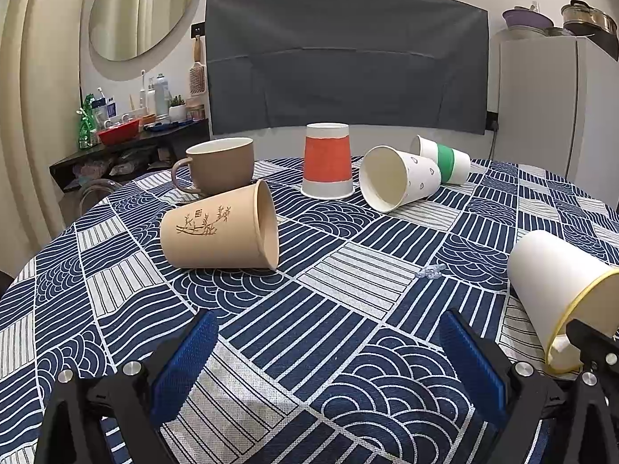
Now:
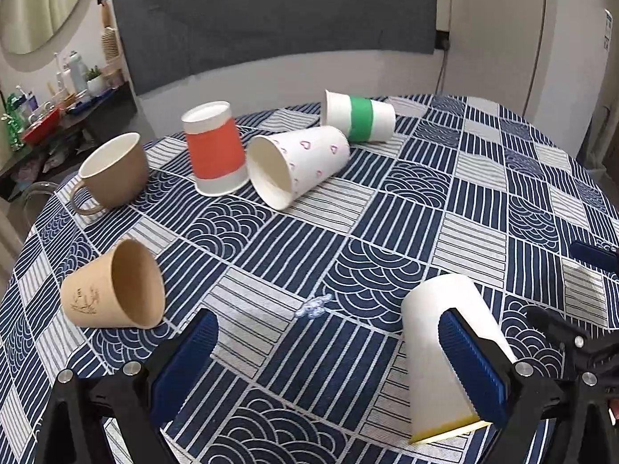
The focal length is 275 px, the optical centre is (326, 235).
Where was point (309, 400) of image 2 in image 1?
[441, 337]
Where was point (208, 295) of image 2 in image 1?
[328, 257]
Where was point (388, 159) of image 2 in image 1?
[465, 195]
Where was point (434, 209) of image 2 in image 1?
[509, 226]
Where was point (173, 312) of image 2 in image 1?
[288, 267]
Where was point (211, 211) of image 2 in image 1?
[321, 207]
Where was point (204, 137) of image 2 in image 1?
[324, 143]
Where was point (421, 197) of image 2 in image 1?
[496, 219]
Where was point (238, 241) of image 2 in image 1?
[353, 227]
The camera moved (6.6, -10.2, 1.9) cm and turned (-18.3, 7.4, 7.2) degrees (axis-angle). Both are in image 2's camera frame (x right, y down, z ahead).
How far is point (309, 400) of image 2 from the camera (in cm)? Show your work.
Match in image 1: (441, 337)
Lens distortion: too large to triangulate
Depth by eye ≈ 15.4 cm
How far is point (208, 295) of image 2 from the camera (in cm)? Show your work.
Match in image 1: (328, 257)
Lens distortion: too large to triangulate
Depth by eye ≈ 20.7 cm
